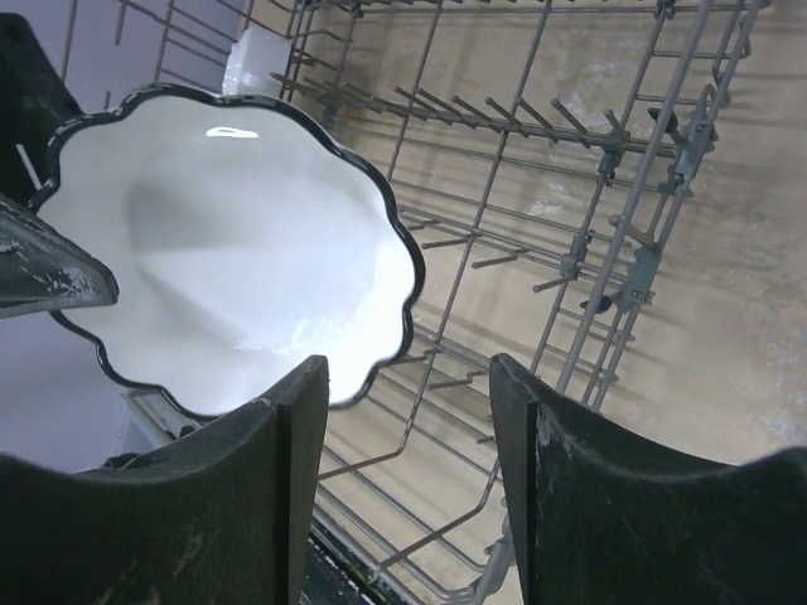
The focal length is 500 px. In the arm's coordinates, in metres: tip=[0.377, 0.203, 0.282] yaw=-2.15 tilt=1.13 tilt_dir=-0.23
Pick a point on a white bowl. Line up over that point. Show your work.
White bowl: at (256, 246)
Going straight down, the gripper lands at: (630, 365)
Error right in the picture ≈ -0.078 m
Error up in the picture ≈ 0.048 m
Picture right, in the arm's axes = (cos(yaw), sin(yaw)) = (cos(-2.15), sin(-2.15)) = (-0.547, -0.837)
Picture up, in the arm's axes = (-sin(yaw), cos(yaw)) = (0.837, -0.547)
Move = error right × picture right + error up × picture up = -0.078 × (-0.547, -0.837) + 0.048 × (0.837, -0.547) = (0.083, 0.039) m
Target = tip + move = (0.377, 0.203) + (0.083, 0.039) = (0.460, 0.242) m
Length of the move = √(0.083² + 0.039²) = 0.092 m
Lined up already (within 0.02 m)? 0.092 ≥ 0.02, so no
